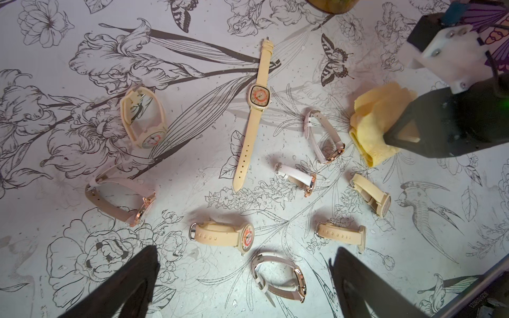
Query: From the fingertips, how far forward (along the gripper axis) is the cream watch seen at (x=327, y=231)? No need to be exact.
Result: 4 in more.
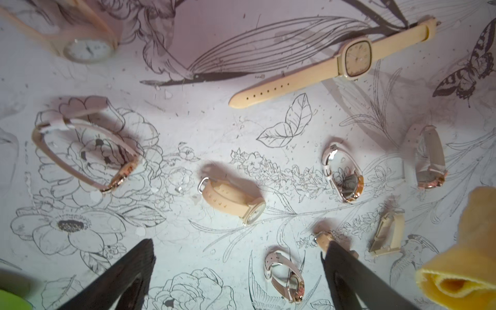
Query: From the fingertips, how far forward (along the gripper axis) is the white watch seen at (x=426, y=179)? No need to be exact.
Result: 5 in more.
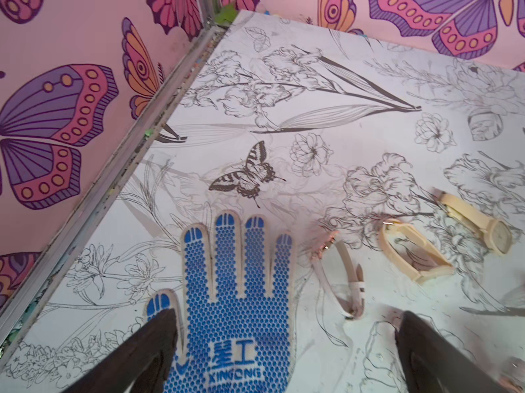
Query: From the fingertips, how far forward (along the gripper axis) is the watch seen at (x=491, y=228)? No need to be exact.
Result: 6 in more.
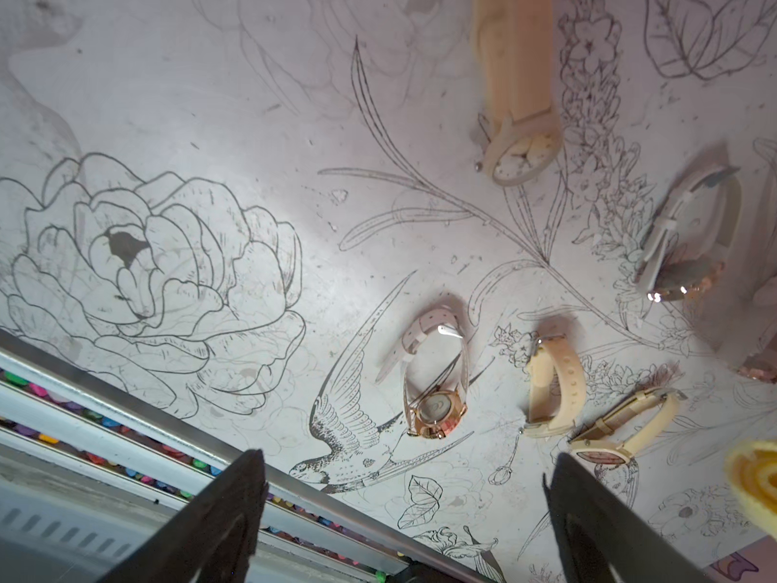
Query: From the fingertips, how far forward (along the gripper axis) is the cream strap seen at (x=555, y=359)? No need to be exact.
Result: 3 in more.
